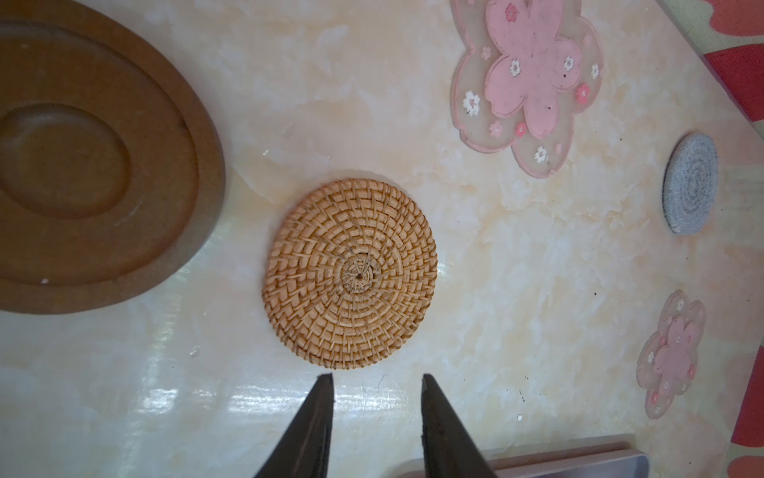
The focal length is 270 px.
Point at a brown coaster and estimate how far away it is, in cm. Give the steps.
Pixel: (351, 274)
Opposite edges: (327, 366), (375, 181)
Size in the image = √((375 - 327)² + (366 - 181)²) = 191 px
True size ≈ 10.6 cm
Depth = focal length × true size / size in the image = 270 × 10.6 / 191 = 15.0 cm
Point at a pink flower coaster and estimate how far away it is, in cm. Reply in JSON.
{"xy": [531, 62], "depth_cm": 19.3}
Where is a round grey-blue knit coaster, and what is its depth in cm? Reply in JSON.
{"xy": [690, 178], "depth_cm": 28.9}
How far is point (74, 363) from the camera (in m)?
0.118
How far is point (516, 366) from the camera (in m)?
0.230
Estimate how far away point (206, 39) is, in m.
0.122
